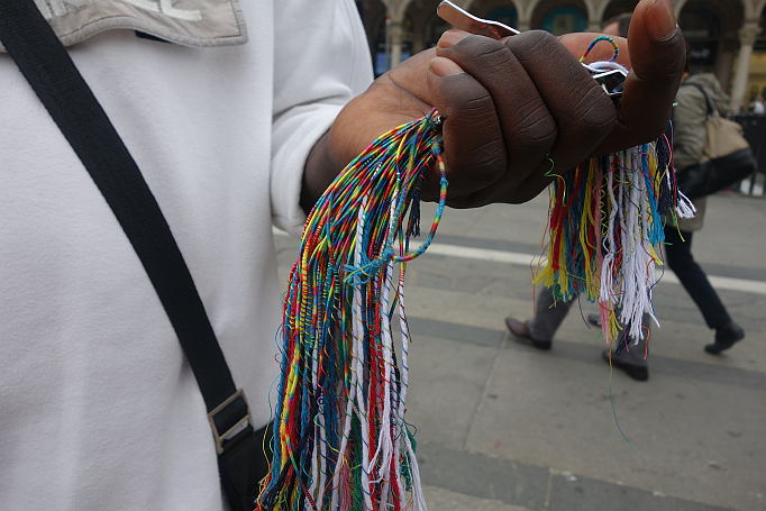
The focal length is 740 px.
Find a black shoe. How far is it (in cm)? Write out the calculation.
Position in the image: (628, 367)
Endpoints: (601, 354), (648, 377)
Span in pixels = √((648 − 601)² + (377 − 354)²) = 52 px
Physical span ≈ 25.4 cm
Distance = focal length × physical span ÷ span in pixels = 740 × 25.4 ÷ 52 = 361.5 cm
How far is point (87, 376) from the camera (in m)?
1.343
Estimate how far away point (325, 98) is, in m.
1.638
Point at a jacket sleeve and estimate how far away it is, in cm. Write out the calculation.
Position in the image: (689, 127)
Endpoints: (685, 167), (691, 87)
Span in pixels = √((691 − 685)² + (167 − 87)²) = 80 px
Physical span ≈ 39.7 cm
Distance = focal length × physical span ÷ span in pixels = 740 × 39.7 ÷ 80 = 367.2 cm
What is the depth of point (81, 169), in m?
1.348
